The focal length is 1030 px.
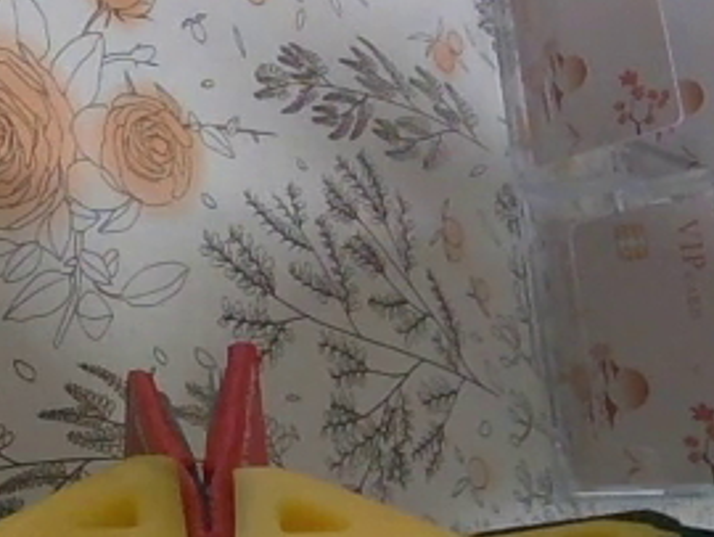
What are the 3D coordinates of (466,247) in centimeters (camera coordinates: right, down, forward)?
(3.3, -0.7, 32.7)

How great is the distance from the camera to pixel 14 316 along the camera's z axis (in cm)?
19.2

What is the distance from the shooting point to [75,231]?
0.681 ft

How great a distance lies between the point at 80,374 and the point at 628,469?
19.7 centimetres

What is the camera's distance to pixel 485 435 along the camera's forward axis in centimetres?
31.4

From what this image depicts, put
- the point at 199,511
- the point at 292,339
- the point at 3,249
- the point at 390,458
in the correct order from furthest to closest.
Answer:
the point at 390,458, the point at 292,339, the point at 3,249, the point at 199,511

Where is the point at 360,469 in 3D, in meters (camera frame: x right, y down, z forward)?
(0.000, 0.049, 0.266)

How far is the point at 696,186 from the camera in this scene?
1.210 feet

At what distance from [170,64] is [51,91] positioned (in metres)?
0.038

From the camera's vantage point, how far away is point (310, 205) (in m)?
0.270

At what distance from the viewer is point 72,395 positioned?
200 millimetres

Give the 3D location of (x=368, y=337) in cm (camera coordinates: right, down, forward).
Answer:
(0.2, 1.8, 27.9)

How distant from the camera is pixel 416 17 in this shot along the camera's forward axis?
0.331 m

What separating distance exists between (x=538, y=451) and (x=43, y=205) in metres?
0.188

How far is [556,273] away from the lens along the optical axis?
0.357 meters

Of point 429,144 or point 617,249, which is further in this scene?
point 617,249

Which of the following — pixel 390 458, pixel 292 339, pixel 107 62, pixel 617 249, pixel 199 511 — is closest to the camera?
pixel 199 511

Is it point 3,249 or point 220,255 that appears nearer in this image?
point 3,249

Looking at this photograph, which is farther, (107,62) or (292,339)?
(292,339)

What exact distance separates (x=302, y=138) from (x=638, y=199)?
152mm

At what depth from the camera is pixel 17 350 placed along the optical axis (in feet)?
0.629

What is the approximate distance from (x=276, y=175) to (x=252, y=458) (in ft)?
0.499
